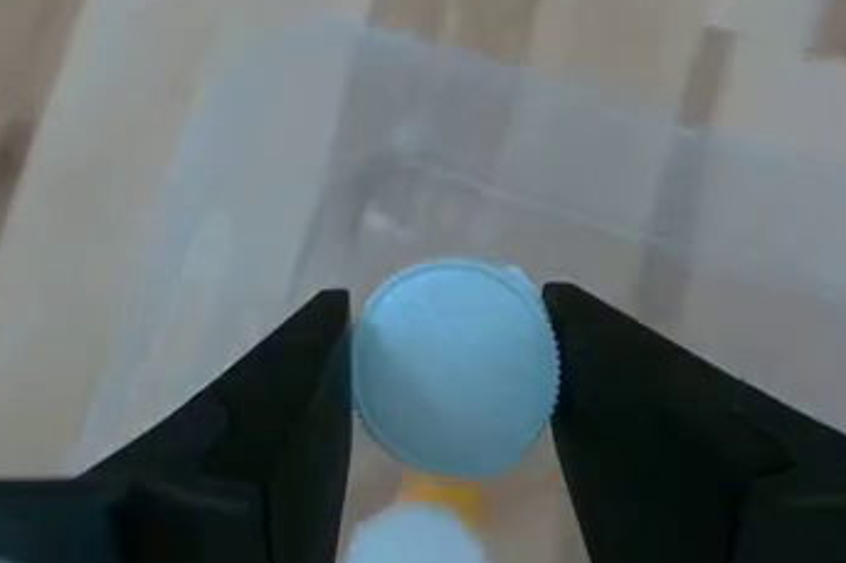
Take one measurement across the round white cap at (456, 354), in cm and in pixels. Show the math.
True size ≈ 2.5 cm
Edge pixels: (456, 260), (456, 475)
Apparent size = 475 - 260 = 215 px
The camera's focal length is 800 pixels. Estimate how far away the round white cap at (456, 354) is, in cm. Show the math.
Depth = focal length * true size / apparent size = 800 * 2.5 / 215 = 9.3 cm
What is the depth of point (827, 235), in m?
0.209
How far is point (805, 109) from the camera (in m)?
0.214
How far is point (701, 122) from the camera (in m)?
0.217
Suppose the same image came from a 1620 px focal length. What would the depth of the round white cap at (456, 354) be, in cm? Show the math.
Depth = focal length * true size / apparent size = 1620 * 2.5 / 215 = 18.8 cm
